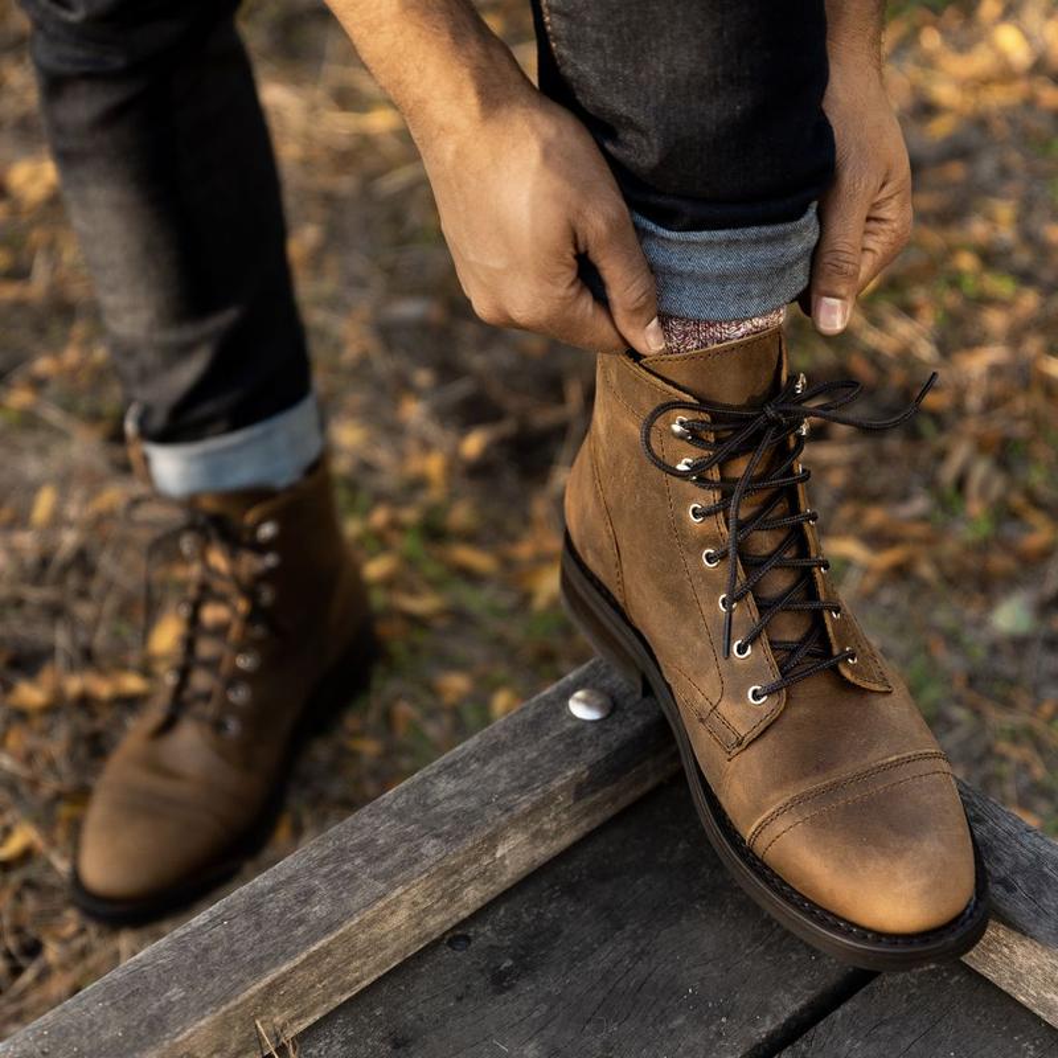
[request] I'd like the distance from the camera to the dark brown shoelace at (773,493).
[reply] 98.8 cm
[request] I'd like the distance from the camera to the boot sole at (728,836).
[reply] 97.5 cm
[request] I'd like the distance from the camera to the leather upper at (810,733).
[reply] 96.1 cm
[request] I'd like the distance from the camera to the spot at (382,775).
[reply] 139.5 cm
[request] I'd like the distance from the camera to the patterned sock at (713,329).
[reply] 94.6 cm
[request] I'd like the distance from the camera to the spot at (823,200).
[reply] 93.3 cm
